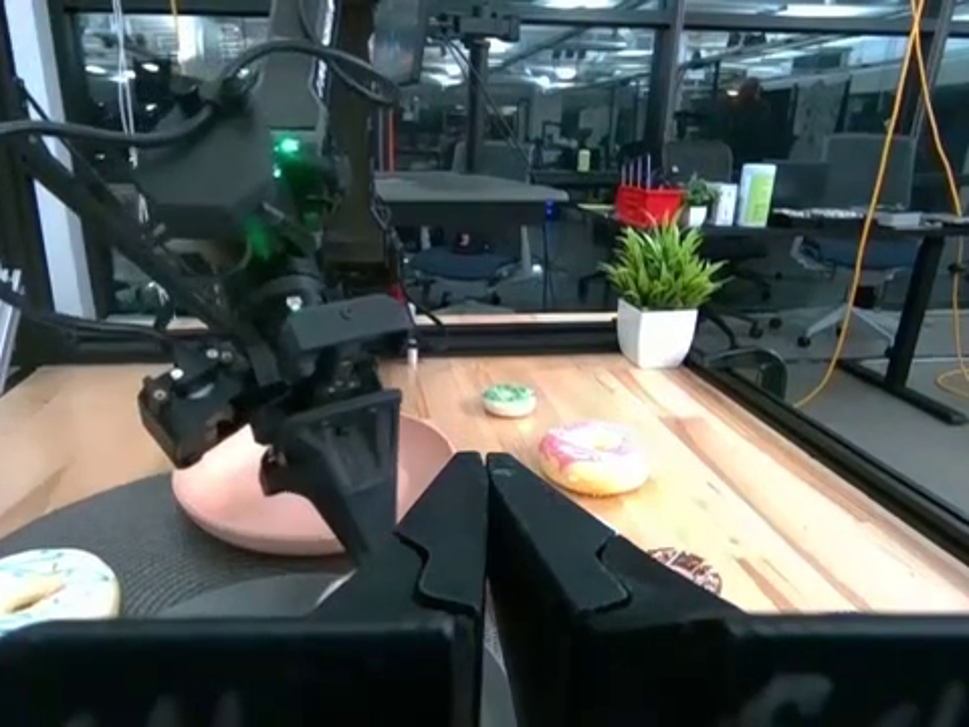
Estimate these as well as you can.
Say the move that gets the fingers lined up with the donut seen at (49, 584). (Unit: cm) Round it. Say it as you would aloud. twenty centimetres to the left, seventeen centimetres down
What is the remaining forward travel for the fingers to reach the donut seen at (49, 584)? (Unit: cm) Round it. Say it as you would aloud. eighteen centimetres
